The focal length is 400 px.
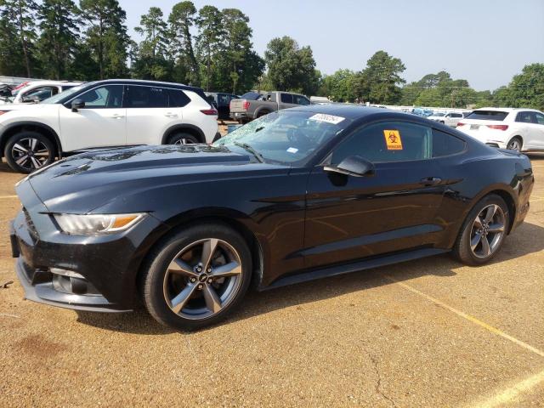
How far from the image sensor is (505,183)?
4.01 m

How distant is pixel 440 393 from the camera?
2.19m

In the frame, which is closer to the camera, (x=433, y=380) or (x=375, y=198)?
(x=433, y=380)

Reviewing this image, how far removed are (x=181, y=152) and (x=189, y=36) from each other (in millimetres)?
67707

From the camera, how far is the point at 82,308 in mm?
2279

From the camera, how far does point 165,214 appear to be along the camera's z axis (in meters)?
2.34

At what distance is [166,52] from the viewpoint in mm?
62094

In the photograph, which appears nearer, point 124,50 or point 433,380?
point 433,380

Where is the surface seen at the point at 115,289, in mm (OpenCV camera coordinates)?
(-899, 490, 2312)

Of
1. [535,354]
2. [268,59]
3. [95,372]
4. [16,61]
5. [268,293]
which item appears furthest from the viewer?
[268,59]

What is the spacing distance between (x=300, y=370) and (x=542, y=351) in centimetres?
165

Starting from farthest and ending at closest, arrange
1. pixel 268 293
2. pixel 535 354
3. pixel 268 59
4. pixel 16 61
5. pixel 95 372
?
pixel 268 59, pixel 16 61, pixel 268 293, pixel 535 354, pixel 95 372

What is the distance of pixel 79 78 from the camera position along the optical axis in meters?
52.2

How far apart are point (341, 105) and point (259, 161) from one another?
1329 millimetres

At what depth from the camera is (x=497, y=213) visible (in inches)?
162

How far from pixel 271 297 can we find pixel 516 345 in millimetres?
1712

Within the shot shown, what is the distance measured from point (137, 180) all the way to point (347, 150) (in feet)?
5.20

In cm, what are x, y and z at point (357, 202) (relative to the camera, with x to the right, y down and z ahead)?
(65, -1, 306)

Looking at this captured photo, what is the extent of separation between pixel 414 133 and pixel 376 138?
481 millimetres

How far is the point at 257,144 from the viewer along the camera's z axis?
11.3 feet

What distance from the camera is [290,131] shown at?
348 centimetres

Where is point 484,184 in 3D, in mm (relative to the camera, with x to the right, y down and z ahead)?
(2025, -182, 3834)

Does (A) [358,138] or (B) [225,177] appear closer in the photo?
(B) [225,177]
